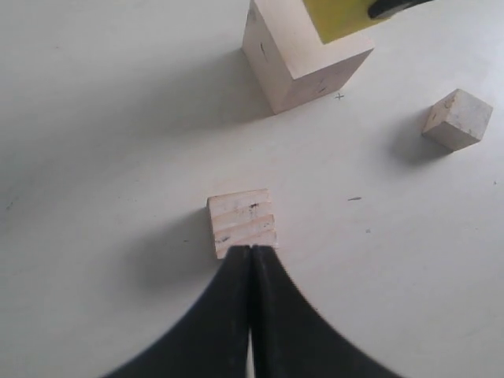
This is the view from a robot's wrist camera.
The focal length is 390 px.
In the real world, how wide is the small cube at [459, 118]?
Around 5.4cm, I'd say.
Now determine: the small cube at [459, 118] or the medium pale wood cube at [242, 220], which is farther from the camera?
It's the small cube.
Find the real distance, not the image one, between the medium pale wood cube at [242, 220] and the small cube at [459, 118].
Just about 22.6cm.
